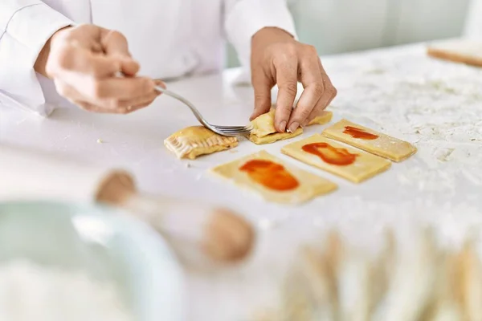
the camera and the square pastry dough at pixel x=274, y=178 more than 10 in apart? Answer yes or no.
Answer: Yes.
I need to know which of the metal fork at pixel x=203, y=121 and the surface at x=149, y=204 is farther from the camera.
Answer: The metal fork at pixel x=203, y=121.
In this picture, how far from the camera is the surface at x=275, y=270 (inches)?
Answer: 23.3 in.
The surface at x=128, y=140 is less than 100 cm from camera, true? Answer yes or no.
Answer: Yes.
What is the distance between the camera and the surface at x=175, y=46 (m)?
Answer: 0.967 m.
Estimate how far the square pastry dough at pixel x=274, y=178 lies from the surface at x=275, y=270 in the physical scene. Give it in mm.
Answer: 130 mm.
